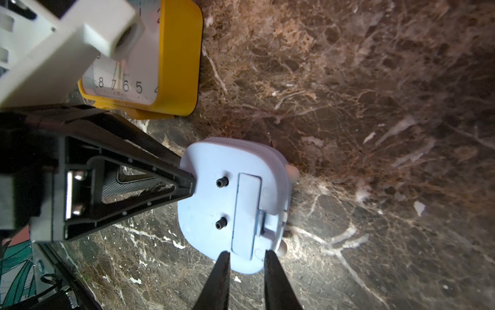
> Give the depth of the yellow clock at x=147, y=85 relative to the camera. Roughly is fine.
7 inches
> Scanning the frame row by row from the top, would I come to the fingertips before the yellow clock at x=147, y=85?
No
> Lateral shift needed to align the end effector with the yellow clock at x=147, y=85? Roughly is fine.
Left: 4 inches
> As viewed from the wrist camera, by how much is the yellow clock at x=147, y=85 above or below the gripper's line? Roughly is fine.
Up: 3 inches
